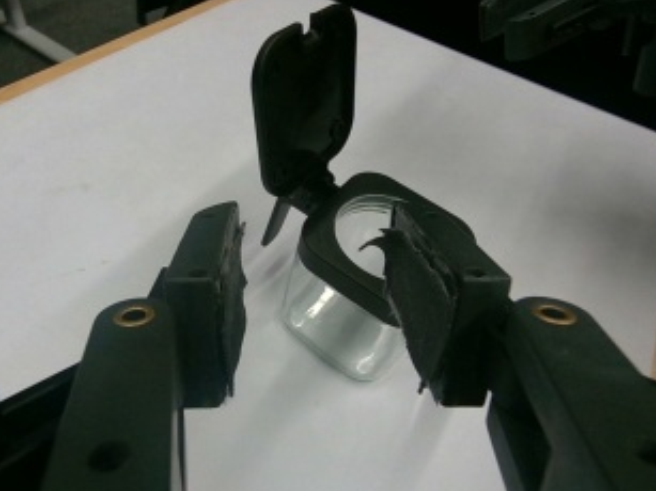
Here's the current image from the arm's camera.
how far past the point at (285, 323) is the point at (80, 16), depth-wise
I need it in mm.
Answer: 1337 millimeters.
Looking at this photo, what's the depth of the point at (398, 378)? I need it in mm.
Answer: 279 millimeters.
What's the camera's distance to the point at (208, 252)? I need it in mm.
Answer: 84 millimeters.
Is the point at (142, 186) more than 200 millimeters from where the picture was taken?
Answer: Yes.
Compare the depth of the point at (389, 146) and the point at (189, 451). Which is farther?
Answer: The point at (389, 146).
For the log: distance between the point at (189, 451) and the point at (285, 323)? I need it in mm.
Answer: 92 millimeters.
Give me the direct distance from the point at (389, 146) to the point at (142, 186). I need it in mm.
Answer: 222 millimeters.
